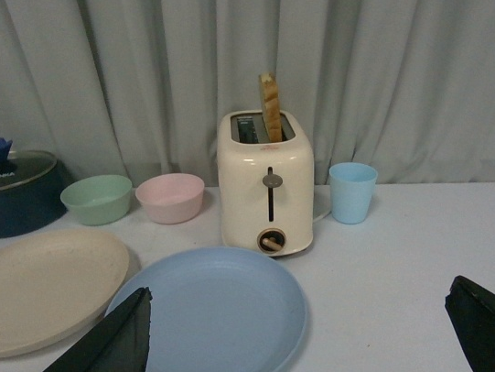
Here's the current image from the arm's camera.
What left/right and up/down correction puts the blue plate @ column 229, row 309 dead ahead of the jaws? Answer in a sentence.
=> The end effector points straight at the blue plate @ column 229, row 309 after shifting 0.040 m to the left and 0.255 m down.
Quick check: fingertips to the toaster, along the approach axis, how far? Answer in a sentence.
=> To be level with the toaster, the gripper must still advance 0.328 m.
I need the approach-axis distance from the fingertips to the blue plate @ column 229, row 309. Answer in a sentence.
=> Measured along the approach axis, the fingertips are short of the blue plate @ column 229, row 309 by 0.243 m.
